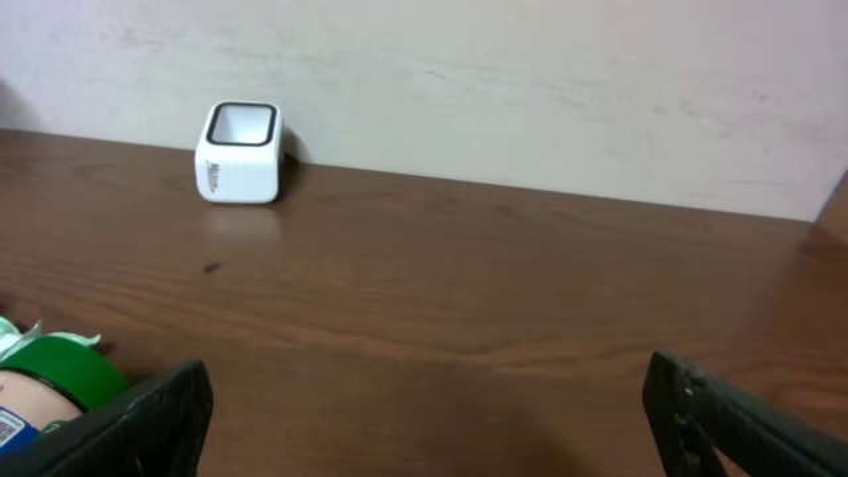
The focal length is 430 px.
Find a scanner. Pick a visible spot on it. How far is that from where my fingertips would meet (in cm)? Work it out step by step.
Where the fingertips would meet: at (419, 394), depth ≈ 9.5 cm
Scanner: at (239, 151), depth ≈ 45.8 cm
Forward = object depth − fingertip depth = 45.8 − 9.5 = 36.3 cm
Right of the fingertips ≈ -19.3 cm
Down from the fingertips ≈ -12.6 cm
Straight-line distance = √(forward² + right² + down²) = √(36.3² + (-19.3)² + (-12.6)²) = 43.0 cm
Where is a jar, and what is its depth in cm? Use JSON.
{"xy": [48, 378], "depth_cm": 20.3}
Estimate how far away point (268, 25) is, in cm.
51.2
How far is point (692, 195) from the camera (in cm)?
57.9
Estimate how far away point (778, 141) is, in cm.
53.4
